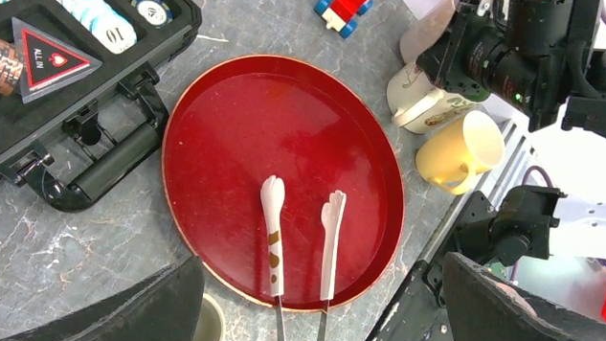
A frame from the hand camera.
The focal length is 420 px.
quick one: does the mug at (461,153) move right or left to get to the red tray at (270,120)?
Left.
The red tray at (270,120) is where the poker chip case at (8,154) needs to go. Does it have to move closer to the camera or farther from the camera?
Farther.
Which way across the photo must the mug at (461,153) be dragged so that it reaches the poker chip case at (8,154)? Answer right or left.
Left.
